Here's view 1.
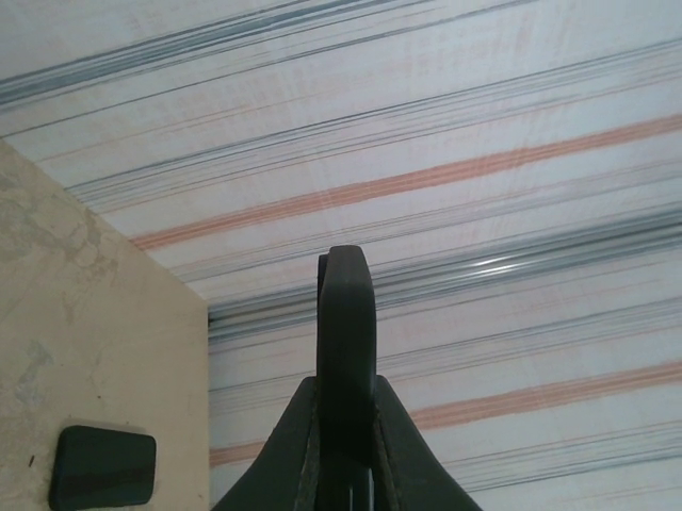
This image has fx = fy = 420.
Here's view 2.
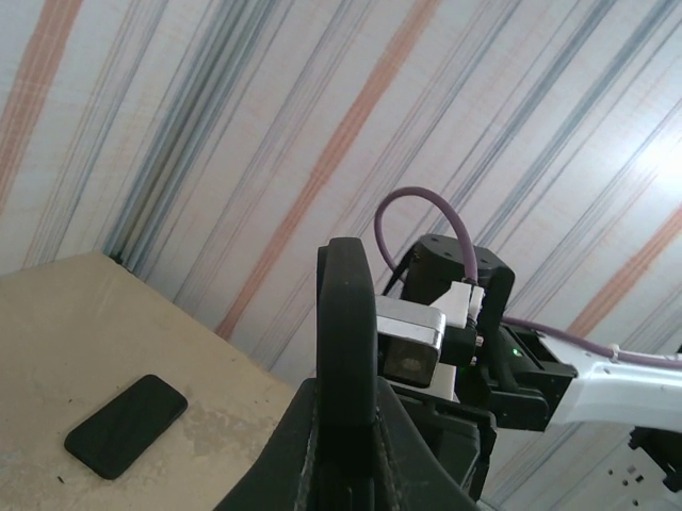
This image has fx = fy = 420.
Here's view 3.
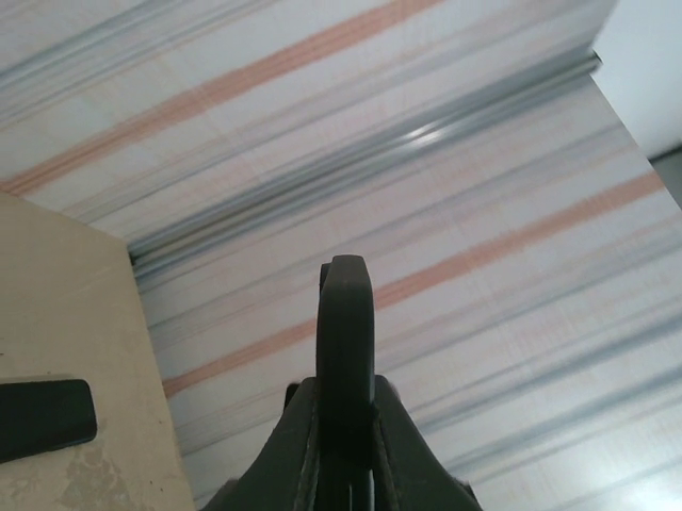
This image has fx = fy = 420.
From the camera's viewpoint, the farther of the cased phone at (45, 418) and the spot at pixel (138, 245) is the spot at pixel (138, 245).
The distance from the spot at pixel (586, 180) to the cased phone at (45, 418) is 87.8 centimeters.
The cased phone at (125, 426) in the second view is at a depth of 49.7 centimeters.
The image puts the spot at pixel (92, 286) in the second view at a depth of 68.2 centimeters.
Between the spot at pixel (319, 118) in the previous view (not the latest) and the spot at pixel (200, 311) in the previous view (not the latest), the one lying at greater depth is the spot at pixel (200, 311) in the previous view (not the latest).
